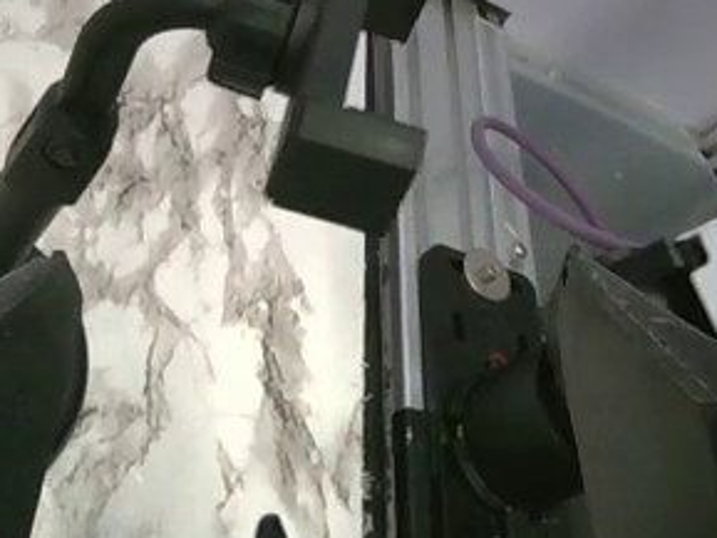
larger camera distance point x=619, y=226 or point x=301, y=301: Point x=619, y=226
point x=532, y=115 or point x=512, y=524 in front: Point x=512, y=524
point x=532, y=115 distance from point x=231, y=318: 11.1 in
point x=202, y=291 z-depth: 15.9 in
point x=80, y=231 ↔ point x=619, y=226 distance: 13.5 in
